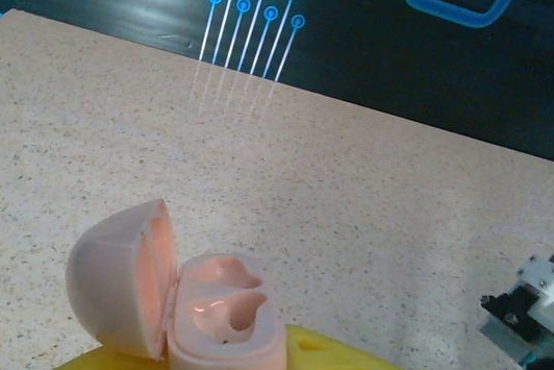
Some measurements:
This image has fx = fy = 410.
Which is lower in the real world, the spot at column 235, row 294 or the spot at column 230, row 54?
spot at column 230, row 54

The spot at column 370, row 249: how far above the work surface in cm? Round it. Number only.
0

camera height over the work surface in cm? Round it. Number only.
24

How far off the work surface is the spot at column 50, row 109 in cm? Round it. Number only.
0

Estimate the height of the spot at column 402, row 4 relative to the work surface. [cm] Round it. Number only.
14

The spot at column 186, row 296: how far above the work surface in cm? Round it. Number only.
18

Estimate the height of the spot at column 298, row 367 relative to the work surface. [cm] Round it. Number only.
18

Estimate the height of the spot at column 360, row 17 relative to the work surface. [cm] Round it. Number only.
11

